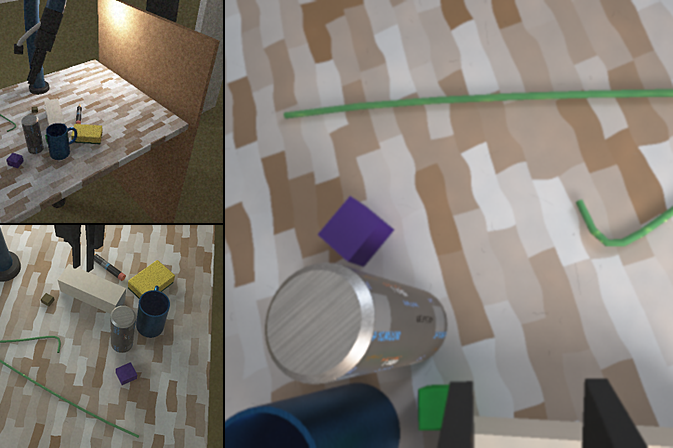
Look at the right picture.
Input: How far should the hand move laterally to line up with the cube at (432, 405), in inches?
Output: It comes to 1.6 inches left.
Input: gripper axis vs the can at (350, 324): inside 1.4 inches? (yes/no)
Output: No
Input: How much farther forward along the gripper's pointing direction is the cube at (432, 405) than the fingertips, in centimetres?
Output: Estimated 15.9 centimetres.
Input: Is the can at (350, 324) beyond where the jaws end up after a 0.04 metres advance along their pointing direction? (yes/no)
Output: Yes
